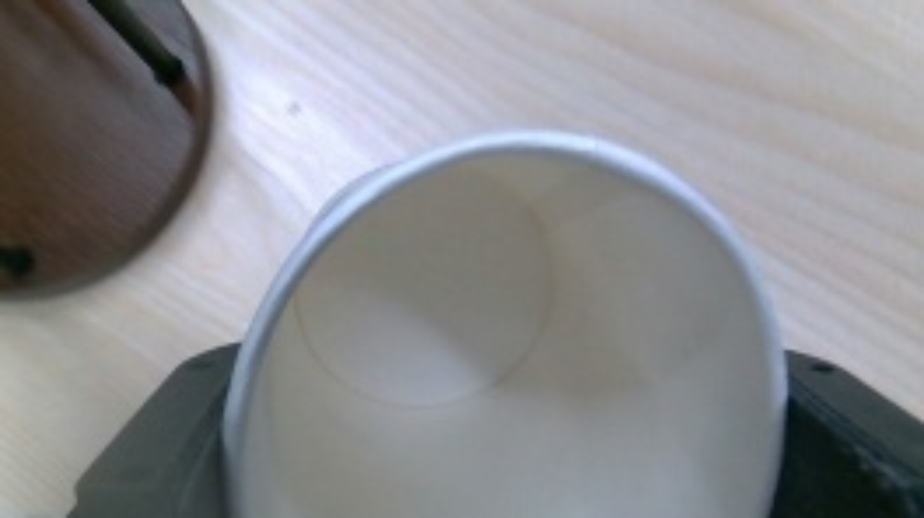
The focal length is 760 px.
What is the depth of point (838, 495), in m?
0.078
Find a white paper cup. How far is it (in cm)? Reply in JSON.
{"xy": [502, 425], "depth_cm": 15.1}
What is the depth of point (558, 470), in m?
0.129
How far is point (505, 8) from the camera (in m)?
0.208
